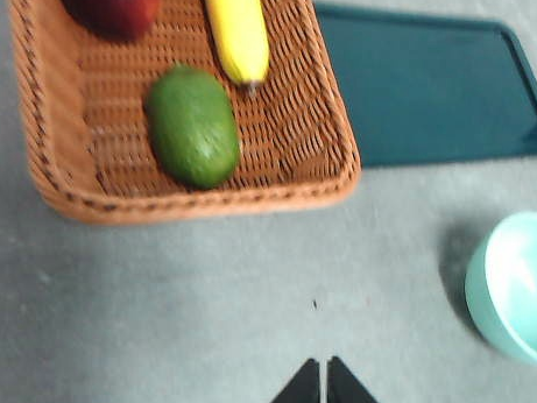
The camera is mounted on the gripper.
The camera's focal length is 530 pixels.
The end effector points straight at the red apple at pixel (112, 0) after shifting 13.5 cm to the left and 9.9 cm up.
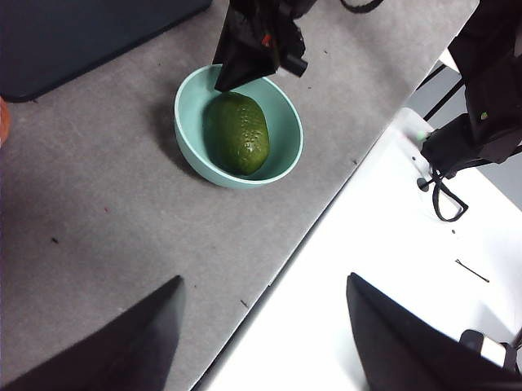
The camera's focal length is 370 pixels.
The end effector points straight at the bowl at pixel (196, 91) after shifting 6.6 cm to the left and 4.1 cm up.
